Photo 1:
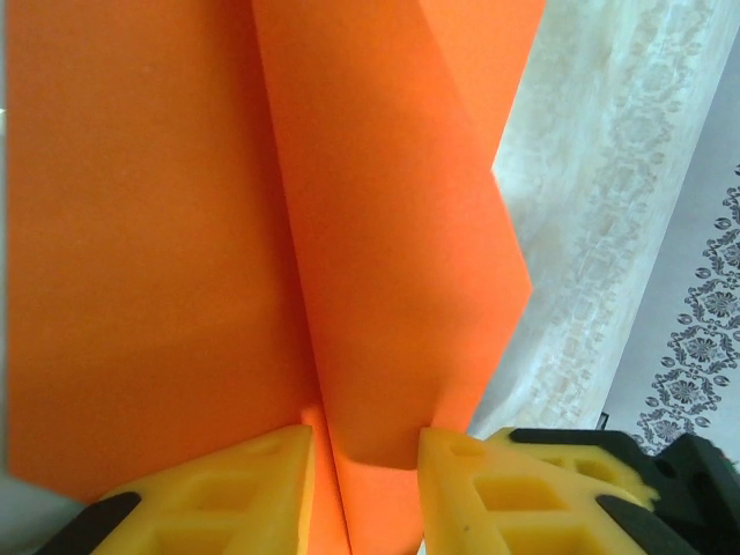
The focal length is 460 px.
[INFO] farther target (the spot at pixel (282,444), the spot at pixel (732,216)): the spot at pixel (732,216)
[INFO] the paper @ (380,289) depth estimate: 7.9 cm
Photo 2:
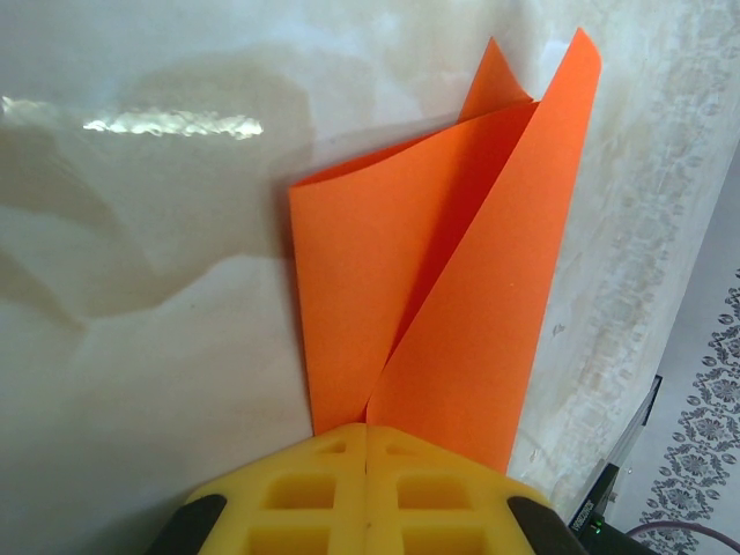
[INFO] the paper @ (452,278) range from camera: 9.6 cm
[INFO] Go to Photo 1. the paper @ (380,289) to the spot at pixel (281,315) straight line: 1.8 cm
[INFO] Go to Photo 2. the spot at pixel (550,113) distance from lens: 10.7 cm
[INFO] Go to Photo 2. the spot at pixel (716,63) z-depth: 25.5 cm
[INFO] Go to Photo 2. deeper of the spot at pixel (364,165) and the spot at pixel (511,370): the spot at pixel (511,370)
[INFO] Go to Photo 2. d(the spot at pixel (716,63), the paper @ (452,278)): 27.1 cm
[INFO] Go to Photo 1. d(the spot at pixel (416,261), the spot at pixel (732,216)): 58.9 cm
